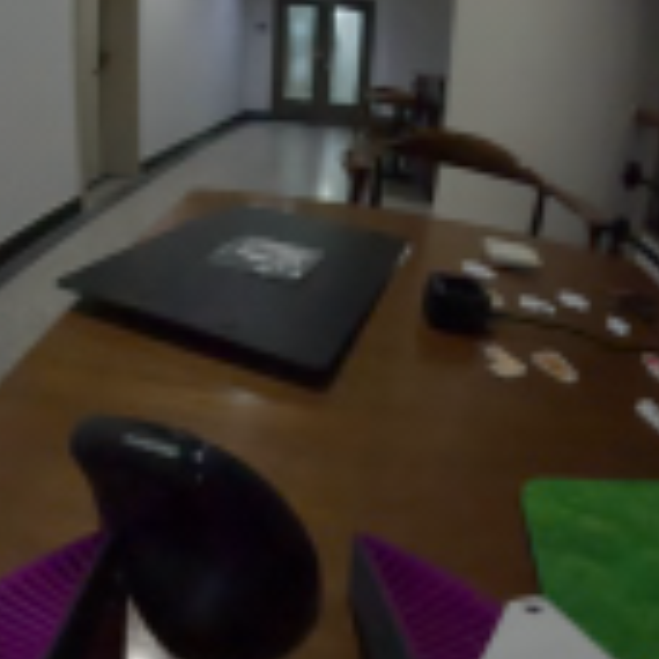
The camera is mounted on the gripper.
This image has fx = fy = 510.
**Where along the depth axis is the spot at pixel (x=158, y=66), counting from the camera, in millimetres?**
approx. 3445 millimetres

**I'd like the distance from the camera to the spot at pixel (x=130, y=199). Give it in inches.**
approx. 120.1 inches

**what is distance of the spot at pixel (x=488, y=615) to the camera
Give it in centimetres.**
approx. 10.3 centimetres

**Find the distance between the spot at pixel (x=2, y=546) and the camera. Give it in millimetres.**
approx. 174 millimetres

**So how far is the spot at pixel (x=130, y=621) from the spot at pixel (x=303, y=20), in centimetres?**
approx. 704.9 centimetres

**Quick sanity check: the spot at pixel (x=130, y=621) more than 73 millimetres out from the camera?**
yes

